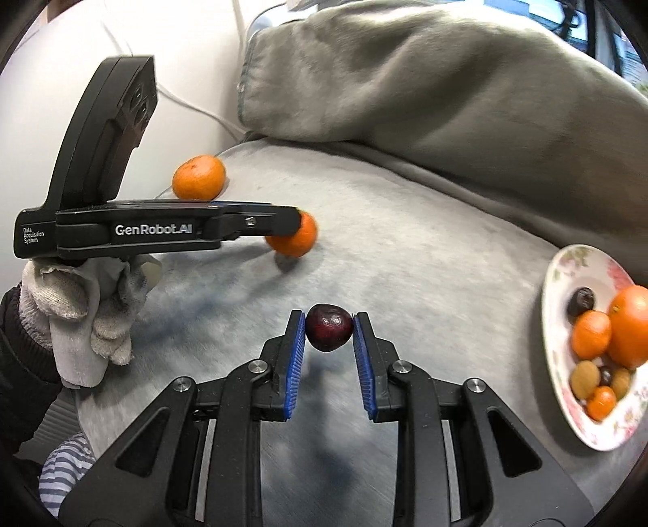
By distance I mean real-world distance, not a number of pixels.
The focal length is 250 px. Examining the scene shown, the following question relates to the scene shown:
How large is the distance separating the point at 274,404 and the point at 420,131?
10.20 inches

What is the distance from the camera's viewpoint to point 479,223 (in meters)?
0.20

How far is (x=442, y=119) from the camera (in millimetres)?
196

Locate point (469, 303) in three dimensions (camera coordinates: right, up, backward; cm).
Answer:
(10.4, -3.4, -15.6)

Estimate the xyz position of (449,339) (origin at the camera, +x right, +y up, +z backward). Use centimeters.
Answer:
(8.1, -5.5, -14.3)

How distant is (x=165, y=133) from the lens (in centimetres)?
28.9

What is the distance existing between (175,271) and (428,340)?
225 mm

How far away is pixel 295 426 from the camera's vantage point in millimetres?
120

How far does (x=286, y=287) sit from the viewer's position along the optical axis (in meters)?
0.19

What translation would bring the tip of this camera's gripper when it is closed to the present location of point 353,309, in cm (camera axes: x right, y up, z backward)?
(1.8, 0.0, -3.9)

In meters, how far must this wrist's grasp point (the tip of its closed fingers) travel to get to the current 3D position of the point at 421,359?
0.07

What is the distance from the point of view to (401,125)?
0.23 meters

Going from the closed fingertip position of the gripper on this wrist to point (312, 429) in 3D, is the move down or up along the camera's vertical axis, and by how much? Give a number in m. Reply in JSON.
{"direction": "down", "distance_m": 0.062}

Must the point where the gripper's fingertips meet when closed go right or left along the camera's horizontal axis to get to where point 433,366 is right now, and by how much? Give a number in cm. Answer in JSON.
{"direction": "right", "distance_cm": 6.6}

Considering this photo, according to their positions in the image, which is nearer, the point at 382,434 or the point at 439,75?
the point at 382,434

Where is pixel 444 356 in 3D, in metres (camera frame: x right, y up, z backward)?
(0.075, -0.064, -0.136)

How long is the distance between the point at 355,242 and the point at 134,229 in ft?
0.54

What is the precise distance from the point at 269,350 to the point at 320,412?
0.07 meters

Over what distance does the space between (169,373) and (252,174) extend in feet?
0.84

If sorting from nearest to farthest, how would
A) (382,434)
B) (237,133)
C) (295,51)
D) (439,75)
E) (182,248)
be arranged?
(182,248) < (382,434) < (439,75) < (295,51) < (237,133)

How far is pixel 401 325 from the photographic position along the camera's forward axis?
15.5 cm

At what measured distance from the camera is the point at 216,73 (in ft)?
0.97

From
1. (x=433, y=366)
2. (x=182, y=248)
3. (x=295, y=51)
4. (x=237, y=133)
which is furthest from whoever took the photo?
(x=237, y=133)

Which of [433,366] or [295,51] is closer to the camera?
[433,366]

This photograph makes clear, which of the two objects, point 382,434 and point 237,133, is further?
point 237,133

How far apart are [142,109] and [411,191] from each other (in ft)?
0.82

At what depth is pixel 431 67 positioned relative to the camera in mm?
157
